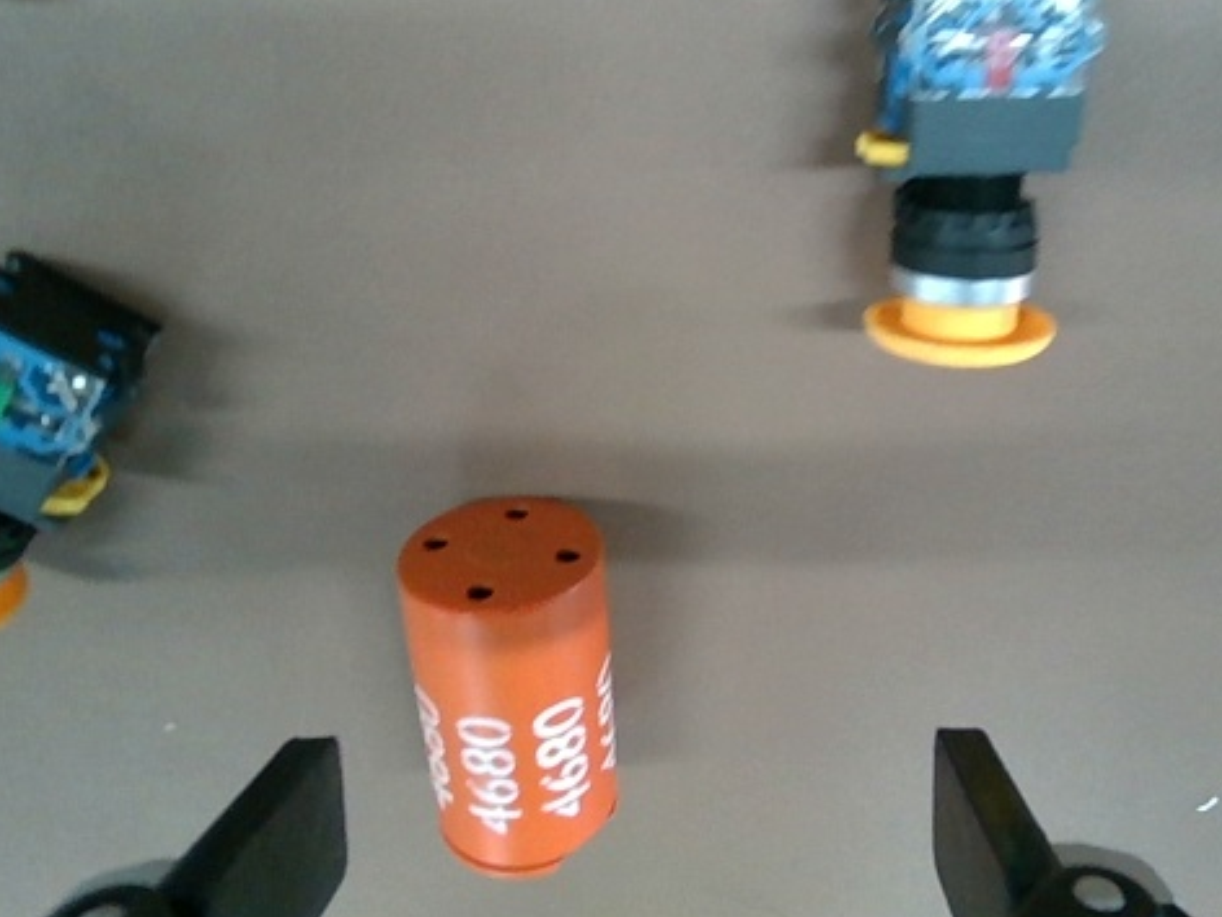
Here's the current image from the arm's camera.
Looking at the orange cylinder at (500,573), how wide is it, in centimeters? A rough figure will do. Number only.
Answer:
4
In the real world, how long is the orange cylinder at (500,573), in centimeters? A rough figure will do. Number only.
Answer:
9
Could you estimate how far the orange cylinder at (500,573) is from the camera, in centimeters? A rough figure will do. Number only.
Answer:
22
